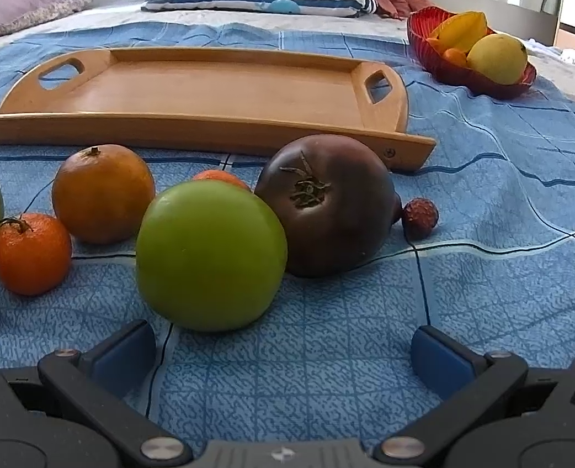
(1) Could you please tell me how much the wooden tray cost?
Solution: Sorry, the photo can't tell me its price.
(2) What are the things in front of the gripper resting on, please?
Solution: A wrinkled blue cloth.
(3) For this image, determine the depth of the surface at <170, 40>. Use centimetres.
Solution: 59.5 cm.
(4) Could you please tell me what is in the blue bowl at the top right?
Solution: The bowl is actually red; it holds yellow and orange fruit.
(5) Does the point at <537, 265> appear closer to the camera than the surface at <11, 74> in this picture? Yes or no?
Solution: Yes.
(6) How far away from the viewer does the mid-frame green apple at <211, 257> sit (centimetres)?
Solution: 13.3 cm.
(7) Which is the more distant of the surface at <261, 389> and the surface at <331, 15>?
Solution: The surface at <331, 15>.
